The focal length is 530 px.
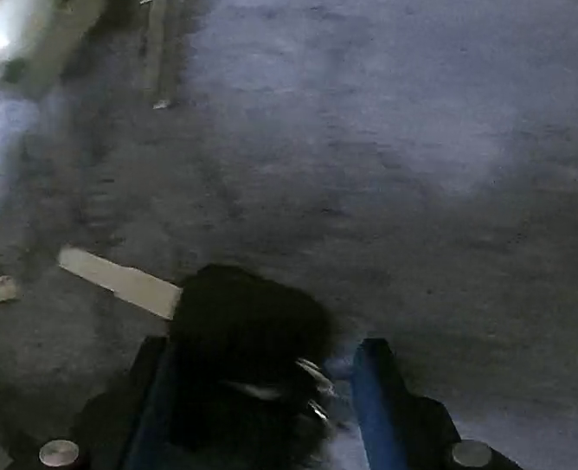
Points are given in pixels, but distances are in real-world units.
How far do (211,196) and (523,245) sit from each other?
7.6cm

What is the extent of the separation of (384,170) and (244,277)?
0.135ft

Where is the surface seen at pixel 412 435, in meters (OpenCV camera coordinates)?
(0.021, 0.034, 0.084)

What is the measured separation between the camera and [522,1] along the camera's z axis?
0.358 feet

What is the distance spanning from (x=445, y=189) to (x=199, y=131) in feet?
0.201

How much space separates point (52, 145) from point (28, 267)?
0.122 feet

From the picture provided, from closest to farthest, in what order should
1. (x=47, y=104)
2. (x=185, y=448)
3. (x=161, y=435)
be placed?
(x=161, y=435), (x=185, y=448), (x=47, y=104)

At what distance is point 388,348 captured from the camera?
11.1 cm

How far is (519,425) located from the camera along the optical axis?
0.116 meters

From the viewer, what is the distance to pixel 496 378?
11.7 cm

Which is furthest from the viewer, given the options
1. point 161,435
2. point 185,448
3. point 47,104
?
point 47,104

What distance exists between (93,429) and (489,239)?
0.091 meters

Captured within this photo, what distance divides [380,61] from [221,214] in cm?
5.3

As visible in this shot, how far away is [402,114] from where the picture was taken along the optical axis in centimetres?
11.8

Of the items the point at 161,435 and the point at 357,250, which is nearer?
the point at 161,435

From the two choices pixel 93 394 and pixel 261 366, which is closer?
pixel 261 366

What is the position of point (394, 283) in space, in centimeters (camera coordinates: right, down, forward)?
(2.4, 1.1, 12.1)

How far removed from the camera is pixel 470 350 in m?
0.118

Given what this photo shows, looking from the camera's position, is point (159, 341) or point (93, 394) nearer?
point (159, 341)

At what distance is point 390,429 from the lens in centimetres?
8.6

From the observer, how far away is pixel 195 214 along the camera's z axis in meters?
0.132

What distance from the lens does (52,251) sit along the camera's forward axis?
143 mm

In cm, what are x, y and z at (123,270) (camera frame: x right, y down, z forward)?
(-4.4, 1.0, 13.8)
